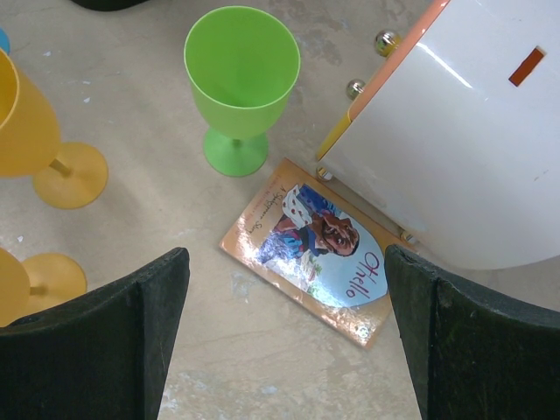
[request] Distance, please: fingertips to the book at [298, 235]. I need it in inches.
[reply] Distance is 9.4 in.
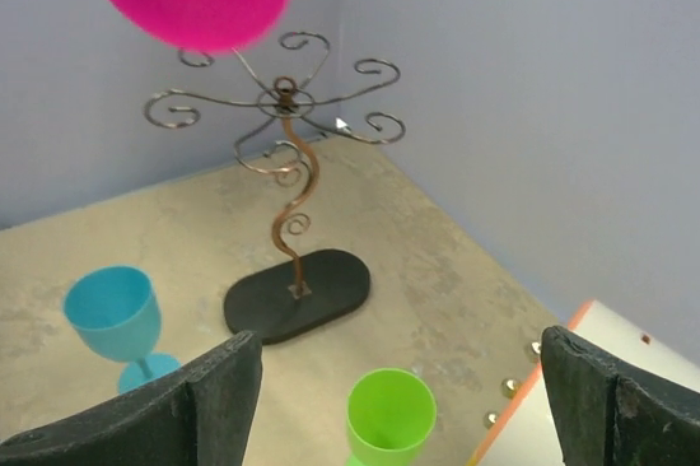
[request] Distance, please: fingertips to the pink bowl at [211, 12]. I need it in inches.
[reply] Distance is 6.6 in.
